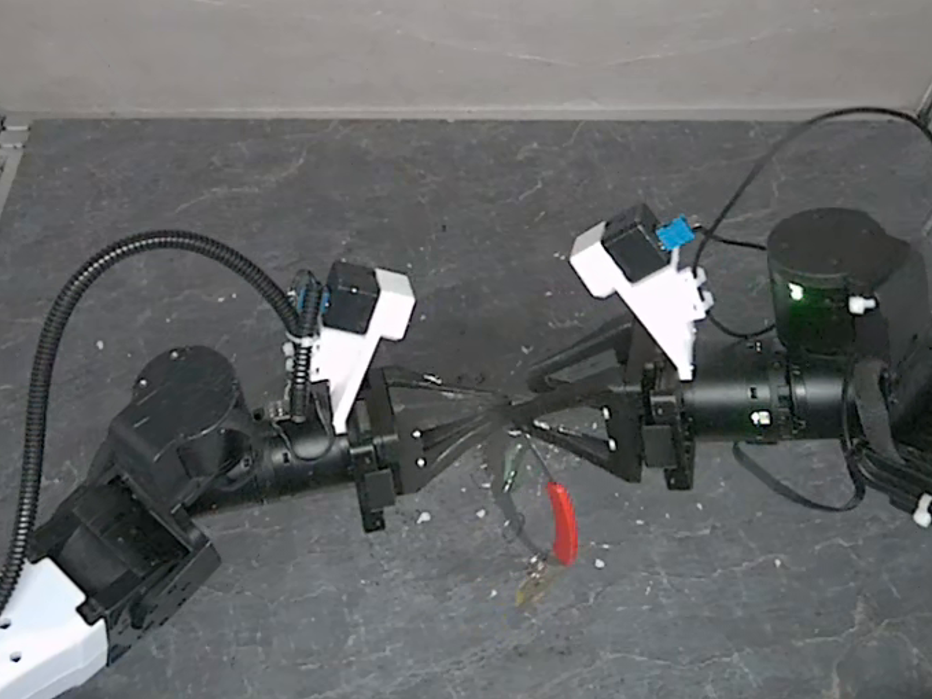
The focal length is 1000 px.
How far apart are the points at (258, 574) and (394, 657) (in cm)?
13.9
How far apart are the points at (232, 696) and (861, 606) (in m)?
0.539
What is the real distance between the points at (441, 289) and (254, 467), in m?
0.514
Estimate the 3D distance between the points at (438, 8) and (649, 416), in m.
0.700
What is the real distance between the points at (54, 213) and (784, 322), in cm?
87.9
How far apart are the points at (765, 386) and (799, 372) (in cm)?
1.9
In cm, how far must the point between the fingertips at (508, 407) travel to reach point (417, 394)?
6.3
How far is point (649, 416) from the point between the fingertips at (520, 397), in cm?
9.9
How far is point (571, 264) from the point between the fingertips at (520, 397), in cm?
10.7
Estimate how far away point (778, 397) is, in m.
0.538
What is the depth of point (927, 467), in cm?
46.7
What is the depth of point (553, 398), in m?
0.568
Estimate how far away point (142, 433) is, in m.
0.514
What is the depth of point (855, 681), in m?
0.826
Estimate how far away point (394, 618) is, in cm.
85.6
